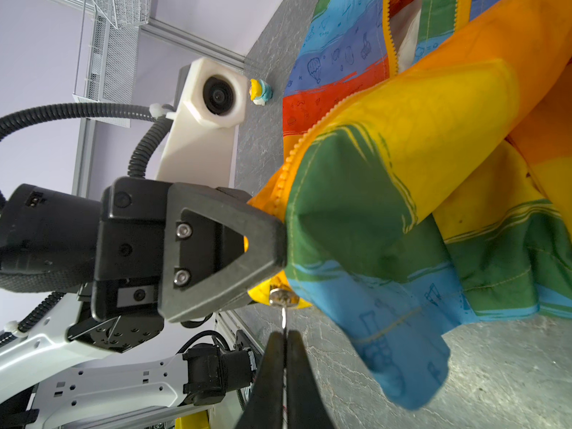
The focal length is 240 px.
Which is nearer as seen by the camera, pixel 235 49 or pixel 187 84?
pixel 187 84

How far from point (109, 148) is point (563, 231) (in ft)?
2.68

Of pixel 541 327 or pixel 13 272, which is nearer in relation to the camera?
pixel 13 272

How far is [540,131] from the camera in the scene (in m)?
0.15

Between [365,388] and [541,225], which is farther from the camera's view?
[365,388]

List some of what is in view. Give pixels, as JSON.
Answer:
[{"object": "slider", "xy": [284, 297]}]

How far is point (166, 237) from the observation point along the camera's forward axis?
11.8 centimetres

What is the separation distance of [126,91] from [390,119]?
61.9cm

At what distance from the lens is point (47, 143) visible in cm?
57.1

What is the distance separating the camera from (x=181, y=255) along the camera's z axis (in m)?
0.11

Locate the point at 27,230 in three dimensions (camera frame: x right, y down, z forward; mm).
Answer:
(-146, 9, 136)

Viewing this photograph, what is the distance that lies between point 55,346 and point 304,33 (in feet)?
1.76

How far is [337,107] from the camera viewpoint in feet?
0.32

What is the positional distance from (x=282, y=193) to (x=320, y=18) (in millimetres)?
359

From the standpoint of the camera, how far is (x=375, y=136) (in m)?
0.09

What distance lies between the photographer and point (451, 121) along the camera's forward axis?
0.322ft

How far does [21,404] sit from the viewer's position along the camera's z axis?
303mm

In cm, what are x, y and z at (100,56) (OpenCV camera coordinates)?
(-39.8, -31.6, 50.4)
